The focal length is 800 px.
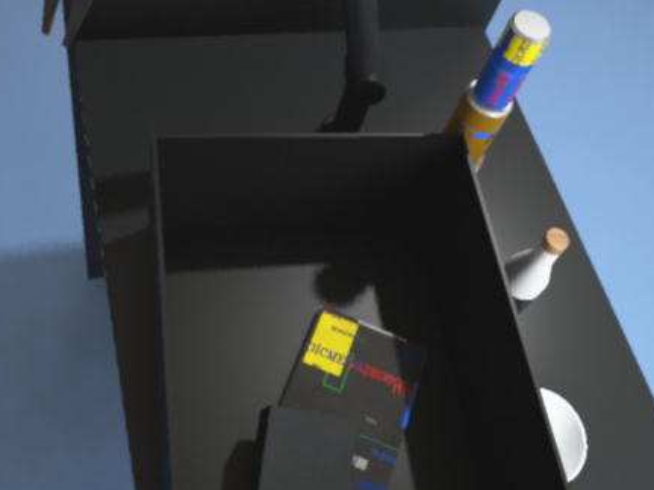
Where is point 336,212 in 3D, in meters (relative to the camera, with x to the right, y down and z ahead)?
(0.015, -0.048, 1.174)

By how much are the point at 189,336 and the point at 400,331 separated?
288 millimetres

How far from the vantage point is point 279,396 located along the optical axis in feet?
3.45

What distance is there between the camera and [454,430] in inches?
42.37

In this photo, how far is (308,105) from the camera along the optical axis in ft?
4.26

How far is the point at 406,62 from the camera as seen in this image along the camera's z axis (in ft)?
4.56

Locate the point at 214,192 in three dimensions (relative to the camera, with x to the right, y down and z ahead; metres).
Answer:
(-0.149, -0.070, 1.073)

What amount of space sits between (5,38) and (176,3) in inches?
48.77

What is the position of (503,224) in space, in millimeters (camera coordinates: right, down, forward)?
(283, -32, 1261)

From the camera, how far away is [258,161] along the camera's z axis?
1.02 m

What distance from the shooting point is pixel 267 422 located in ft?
3.11

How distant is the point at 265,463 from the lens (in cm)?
93.1

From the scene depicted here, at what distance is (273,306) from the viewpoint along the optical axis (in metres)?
1.11

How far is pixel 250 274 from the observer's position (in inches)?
44.40
